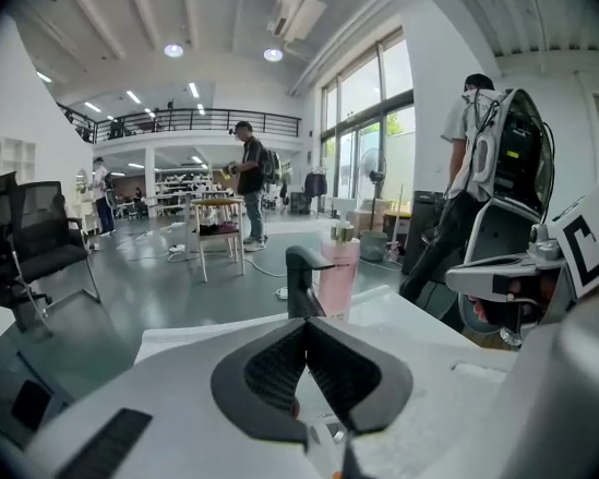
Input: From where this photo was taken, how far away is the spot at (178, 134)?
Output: 12.5 feet
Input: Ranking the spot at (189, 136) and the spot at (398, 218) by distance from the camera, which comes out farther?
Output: the spot at (189, 136)
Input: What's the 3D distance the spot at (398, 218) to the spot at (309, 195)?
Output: 9.9 feet
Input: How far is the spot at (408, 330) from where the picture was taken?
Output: 1.0 feet
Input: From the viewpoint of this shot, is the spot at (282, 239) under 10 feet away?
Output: yes
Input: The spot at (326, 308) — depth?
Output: 0.9 feet
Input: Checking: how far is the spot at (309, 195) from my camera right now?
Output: 15.2 feet
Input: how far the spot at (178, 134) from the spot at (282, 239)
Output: 15.8 feet
